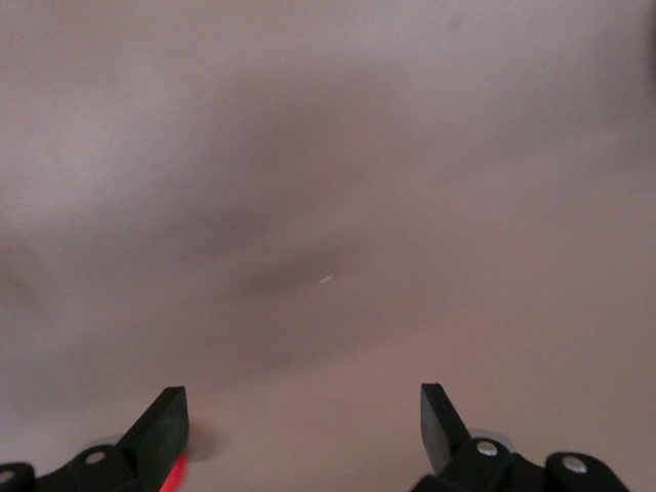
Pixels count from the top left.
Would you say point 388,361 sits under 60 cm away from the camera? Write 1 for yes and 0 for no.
1
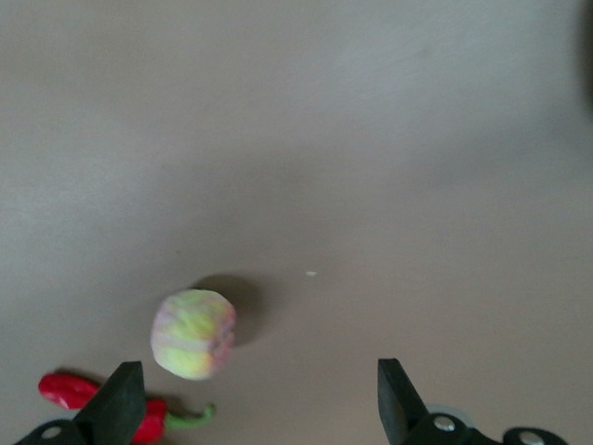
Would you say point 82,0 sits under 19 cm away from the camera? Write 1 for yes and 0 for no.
0
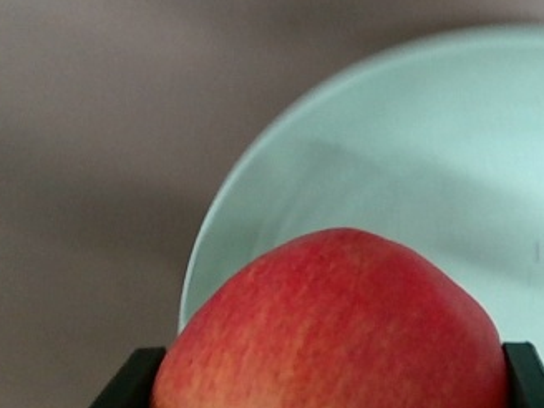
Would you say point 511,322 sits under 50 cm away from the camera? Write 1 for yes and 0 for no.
1
